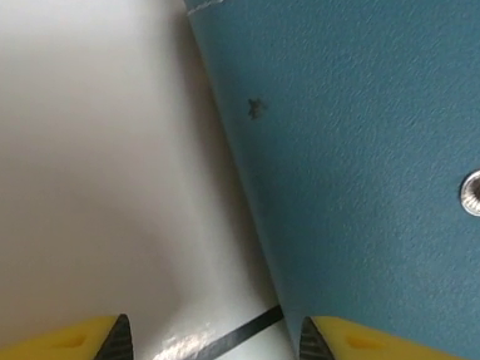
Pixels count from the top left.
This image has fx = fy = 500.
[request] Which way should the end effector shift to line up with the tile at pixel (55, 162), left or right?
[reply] left
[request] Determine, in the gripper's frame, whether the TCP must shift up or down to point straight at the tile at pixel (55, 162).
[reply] The gripper should go up.
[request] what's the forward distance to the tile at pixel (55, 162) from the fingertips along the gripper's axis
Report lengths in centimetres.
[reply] Close to 1.2cm.
